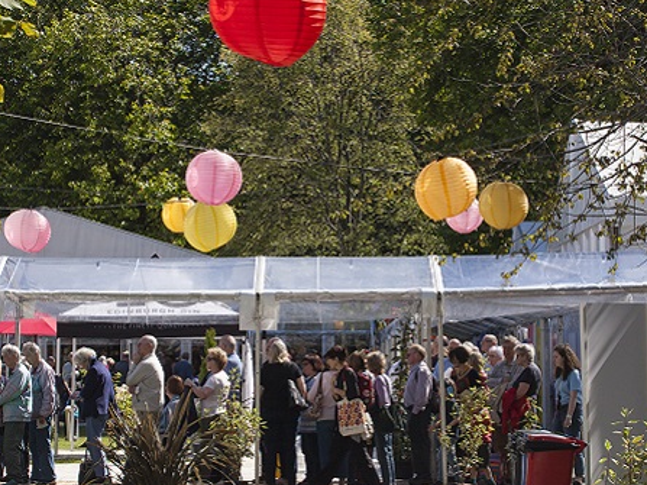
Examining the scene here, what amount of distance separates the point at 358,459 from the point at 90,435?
10.4ft

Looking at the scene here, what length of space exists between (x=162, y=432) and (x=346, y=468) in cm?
223

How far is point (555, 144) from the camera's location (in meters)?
15.4

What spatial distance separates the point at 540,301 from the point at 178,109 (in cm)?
2264

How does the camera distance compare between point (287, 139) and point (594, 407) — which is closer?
point (594, 407)

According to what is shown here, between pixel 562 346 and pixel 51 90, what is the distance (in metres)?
23.4

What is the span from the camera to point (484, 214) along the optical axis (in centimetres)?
1442

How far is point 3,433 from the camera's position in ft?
59.5

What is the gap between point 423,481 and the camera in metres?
17.4

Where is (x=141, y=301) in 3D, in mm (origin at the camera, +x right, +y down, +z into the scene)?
(-2118, 690, 17222)

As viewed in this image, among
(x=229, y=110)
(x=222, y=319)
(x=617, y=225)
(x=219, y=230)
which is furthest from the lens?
(x=229, y=110)

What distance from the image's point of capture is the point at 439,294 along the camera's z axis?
16.7 meters

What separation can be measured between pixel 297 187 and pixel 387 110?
244 centimetres

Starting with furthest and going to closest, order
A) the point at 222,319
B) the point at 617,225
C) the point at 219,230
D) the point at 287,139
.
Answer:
the point at 287,139
the point at 222,319
the point at 219,230
the point at 617,225

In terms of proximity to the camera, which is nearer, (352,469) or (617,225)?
(617,225)

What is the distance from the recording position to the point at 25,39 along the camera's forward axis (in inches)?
1478

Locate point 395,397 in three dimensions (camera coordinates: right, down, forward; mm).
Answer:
(880, 1883, 17988)

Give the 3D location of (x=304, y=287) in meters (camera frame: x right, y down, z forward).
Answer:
(-0.22, 0.52, 17.03)

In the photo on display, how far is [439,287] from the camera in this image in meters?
16.8

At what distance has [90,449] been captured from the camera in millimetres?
17223

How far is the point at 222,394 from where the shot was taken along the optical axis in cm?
1638

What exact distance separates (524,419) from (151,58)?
24905 millimetres
